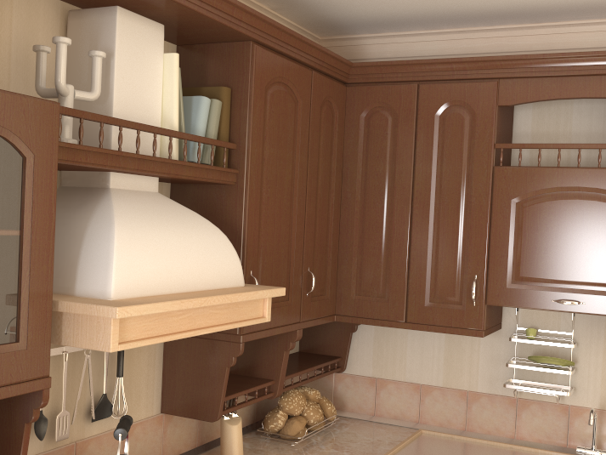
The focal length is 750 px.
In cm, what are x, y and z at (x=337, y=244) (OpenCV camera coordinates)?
(14, 7, 300)

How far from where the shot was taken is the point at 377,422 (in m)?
3.22

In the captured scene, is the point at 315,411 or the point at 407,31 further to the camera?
the point at 407,31

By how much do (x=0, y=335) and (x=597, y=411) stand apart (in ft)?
6.81

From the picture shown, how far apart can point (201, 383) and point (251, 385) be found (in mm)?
259

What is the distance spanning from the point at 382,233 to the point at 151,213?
1.16 meters

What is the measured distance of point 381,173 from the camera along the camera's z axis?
116 inches

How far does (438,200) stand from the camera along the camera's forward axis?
283 centimetres

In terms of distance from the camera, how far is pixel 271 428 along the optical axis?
9.44 feet

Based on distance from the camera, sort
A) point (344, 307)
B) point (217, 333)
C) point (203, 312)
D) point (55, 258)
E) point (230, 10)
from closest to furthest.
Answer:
1. point (55, 258)
2. point (203, 312)
3. point (230, 10)
4. point (217, 333)
5. point (344, 307)

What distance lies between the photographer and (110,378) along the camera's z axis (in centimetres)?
230

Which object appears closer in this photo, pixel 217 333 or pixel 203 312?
pixel 203 312

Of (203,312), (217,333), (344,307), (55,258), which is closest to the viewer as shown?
(55,258)

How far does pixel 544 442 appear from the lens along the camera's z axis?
291 centimetres

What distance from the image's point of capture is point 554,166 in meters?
2.92

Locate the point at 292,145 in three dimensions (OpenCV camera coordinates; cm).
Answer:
(-3, -28, 263)

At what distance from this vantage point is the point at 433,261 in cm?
284

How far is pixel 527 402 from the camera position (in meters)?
2.95

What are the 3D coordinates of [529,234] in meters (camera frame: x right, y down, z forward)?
(0.81, 0.02, 2.67)

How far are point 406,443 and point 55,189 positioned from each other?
1798 millimetres

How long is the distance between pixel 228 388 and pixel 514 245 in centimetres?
114

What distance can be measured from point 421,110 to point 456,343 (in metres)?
0.97

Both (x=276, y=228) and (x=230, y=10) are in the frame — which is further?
(x=276, y=228)
